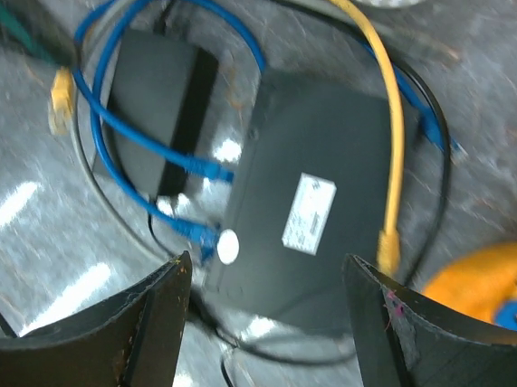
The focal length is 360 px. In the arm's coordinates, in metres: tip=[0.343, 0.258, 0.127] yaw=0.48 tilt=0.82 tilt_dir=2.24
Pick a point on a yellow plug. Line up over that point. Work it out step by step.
Yellow plug: pixel (62, 85)
Where the gripper would land: (293, 238)
Gap right in the image ≈ -0.136 m
Gap up in the image ≈ 0.096 m
Image right, in the arm's axes = (cos(yaw), sin(yaw)) = (cos(0.48), sin(0.48)) = (0.887, 0.462)
Image up, in the arm's axes = (-sin(yaw), cos(yaw)) = (-0.462, 0.887)
Move = gap right × image right + gap up × image up = -0.136 × (0.887, 0.462) + 0.096 × (-0.462, 0.887) = (-0.165, 0.022) m
Target = tip + move = (0.343, 0.258) + (-0.165, 0.022) = (0.178, 0.280) m
Length of the move = √((-0.165)² + 0.022²) = 0.166 m
Lined up before the move (within 0.02 m)? 0.166 ≥ 0.02, so no
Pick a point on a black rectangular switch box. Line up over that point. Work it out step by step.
Black rectangular switch box: pixel (163, 79)
Where the gripper would land: (293, 238)
Gap right in the image ≈ -0.085 m
Gap up in the image ≈ 0.105 m
Image right, in the arm's axes = (cos(yaw), sin(yaw)) = (cos(0.48), sin(0.48)) = (0.887, 0.462)
Image up, in the arm's axes = (-sin(yaw), cos(yaw)) = (-0.462, 0.887)
Move = gap right × image right + gap up × image up = -0.085 × (0.887, 0.462) + 0.105 × (-0.462, 0.887) = (-0.124, 0.054) m
Target = tip + move = (0.343, 0.258) + (-0.124, 0.054) = (0.219, 0.312) m
Length of the move = √((-0.124)² + 0.054²) = 0.135 m
Lined up before the move (within 0.02 m)? 0.135 ≥ 0.02, so no
